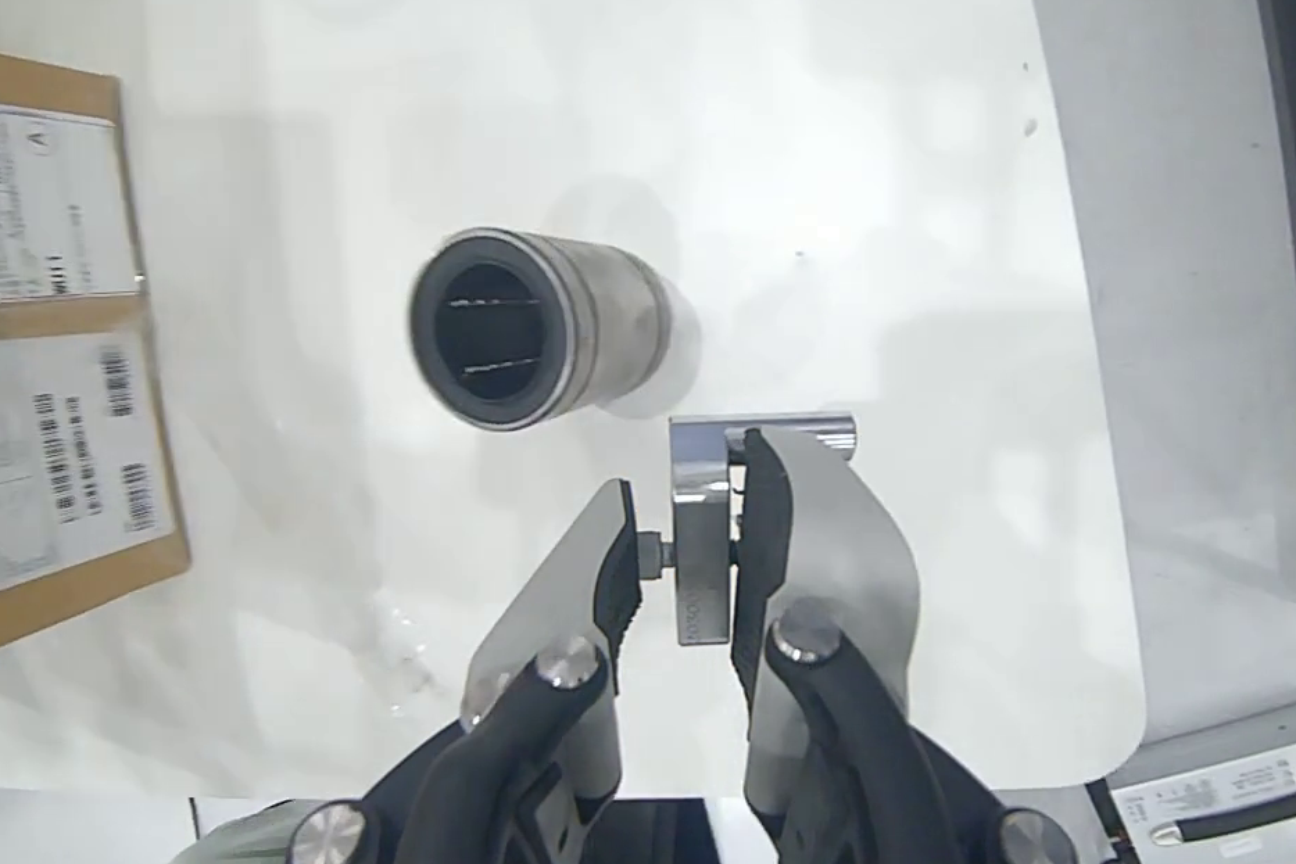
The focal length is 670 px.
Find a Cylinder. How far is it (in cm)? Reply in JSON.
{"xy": [570, 298], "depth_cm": 16.2}
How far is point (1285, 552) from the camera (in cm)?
68.6
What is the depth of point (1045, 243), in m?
0.182
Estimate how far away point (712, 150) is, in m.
0.204
